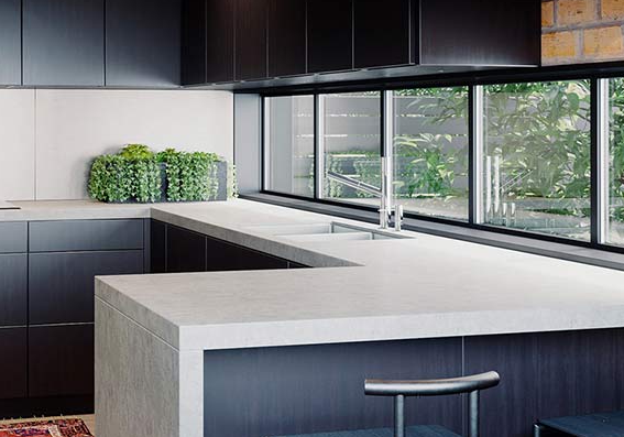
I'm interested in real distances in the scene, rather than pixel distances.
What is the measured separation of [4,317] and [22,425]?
1.64ft

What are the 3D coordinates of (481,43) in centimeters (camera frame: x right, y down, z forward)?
(50, -52, 378)

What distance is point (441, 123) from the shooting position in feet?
15.3

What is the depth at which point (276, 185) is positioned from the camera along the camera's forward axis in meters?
6.35

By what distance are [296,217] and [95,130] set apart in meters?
1.54

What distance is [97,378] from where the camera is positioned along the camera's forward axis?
9.85 ft

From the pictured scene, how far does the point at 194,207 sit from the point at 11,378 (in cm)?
117

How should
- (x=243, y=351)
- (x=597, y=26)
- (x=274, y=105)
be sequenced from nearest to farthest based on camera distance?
(x=243, y=351) → (x=597, y=26) → (x=274, y=105)

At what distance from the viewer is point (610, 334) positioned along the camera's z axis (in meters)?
2.90

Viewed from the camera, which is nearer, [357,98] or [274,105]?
[357,98]

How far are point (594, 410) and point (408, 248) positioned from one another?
4.08 feet

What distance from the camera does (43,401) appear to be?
18.3ft

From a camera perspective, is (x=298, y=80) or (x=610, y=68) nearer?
(x=610, y=68)

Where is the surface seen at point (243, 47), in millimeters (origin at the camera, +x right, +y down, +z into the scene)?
(-296, -725, 5251)

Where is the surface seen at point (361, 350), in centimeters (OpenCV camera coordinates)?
(11, 29, 266)

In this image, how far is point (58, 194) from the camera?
621cm

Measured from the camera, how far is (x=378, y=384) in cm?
211

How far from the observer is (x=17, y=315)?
17.9 feet

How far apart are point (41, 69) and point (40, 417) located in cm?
167

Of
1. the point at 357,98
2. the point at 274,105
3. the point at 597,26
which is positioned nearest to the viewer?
the point at 597,26

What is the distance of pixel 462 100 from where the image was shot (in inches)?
179

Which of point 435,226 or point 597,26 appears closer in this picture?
point 597,26

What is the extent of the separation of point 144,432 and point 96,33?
12.1 ft
